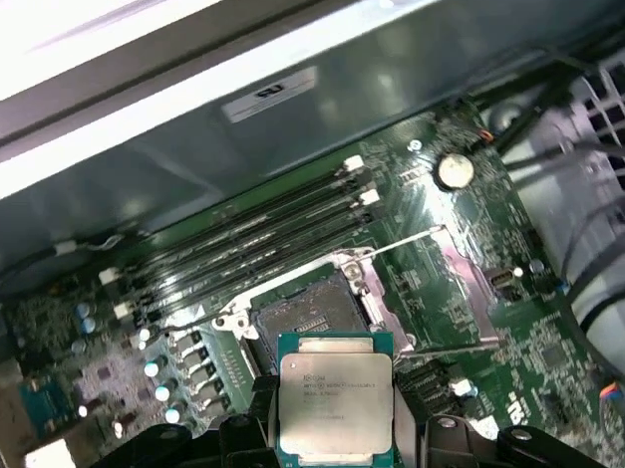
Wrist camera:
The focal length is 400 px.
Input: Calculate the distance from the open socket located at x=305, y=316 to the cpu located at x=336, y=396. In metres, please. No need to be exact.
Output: 0.08
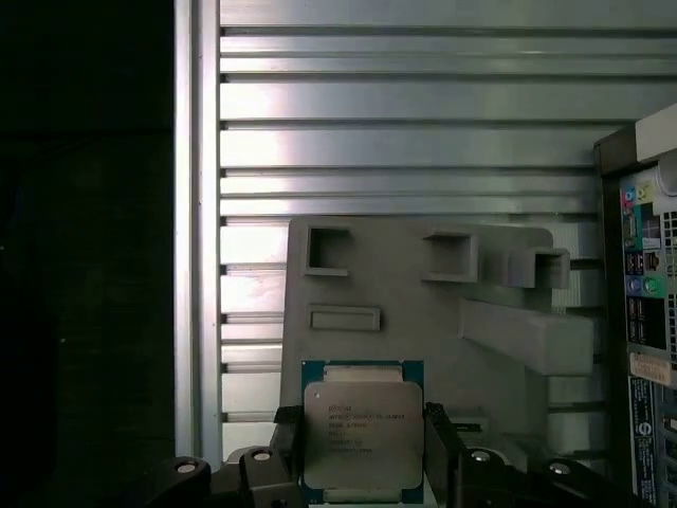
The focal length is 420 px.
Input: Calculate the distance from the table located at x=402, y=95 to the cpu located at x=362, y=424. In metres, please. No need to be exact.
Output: 0.29
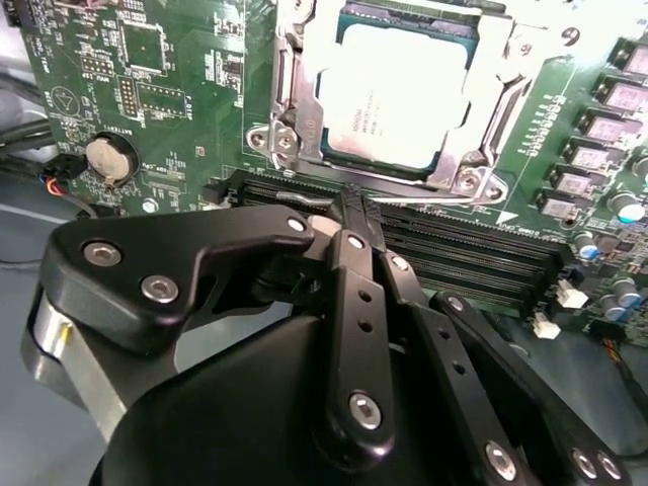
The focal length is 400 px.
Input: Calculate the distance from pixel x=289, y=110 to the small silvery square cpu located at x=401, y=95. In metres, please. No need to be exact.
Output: 0.04
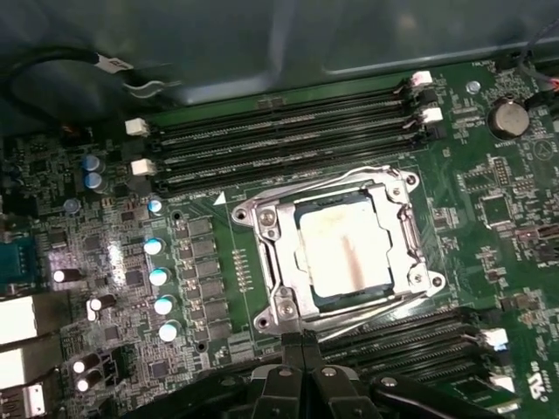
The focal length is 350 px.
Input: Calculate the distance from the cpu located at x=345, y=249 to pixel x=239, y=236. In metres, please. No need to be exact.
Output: 0.05
